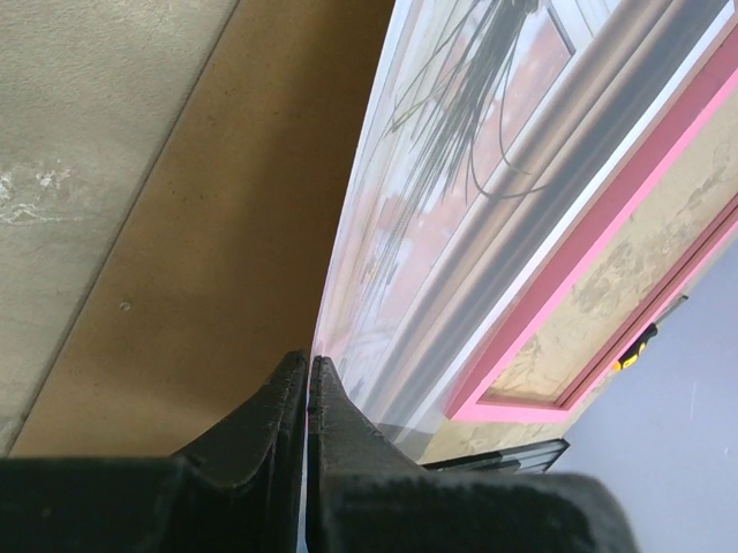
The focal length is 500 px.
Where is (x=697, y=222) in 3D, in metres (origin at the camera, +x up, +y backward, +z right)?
(0.062, -0.594, 0.378)

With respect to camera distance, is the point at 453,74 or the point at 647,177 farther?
the point at 647,177

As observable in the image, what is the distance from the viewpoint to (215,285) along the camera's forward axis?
212 millimetres

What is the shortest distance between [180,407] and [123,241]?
102mm

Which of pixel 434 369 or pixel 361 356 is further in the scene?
pixel 434 369

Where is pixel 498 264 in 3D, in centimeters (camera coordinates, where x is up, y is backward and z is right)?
(0.8, -35.1, 8.9)

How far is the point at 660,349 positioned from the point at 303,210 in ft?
2.696

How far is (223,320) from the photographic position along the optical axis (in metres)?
0.226

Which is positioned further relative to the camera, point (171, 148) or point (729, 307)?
point (729, 307)

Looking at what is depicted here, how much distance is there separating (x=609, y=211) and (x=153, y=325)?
34.2 centimetres

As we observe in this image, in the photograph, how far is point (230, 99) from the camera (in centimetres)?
17.0

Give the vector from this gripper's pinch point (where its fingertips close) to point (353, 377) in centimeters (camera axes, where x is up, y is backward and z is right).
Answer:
(-3.8, -16.4, 0.8)

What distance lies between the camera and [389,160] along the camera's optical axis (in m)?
0.215

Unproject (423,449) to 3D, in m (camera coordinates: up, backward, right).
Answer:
(-0.167, -0.479, 0.052)

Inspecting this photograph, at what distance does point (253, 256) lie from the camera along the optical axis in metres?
0.216

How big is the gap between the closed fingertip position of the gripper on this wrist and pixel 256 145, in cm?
8.9

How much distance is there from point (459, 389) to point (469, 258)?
15.5 cm

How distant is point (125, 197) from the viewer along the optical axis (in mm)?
167

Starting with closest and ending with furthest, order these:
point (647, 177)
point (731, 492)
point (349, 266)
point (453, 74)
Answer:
point (453, 74)
point (349, 266)
point (647, 177)
point (731, 492)

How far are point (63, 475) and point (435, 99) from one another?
21.0 centimetres

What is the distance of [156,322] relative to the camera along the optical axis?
204mm

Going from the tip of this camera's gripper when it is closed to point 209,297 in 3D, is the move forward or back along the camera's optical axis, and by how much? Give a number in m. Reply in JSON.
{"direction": "forward", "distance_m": 0.067}

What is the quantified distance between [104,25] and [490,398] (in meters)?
0.454

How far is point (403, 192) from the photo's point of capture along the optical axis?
234 mm

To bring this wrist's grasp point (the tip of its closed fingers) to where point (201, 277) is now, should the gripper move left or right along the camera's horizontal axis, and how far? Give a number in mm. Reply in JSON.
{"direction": "left", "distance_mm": 53}

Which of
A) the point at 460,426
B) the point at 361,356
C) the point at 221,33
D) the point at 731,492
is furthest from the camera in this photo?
the point at 731,492

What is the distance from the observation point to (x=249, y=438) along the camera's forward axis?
3.18 inches
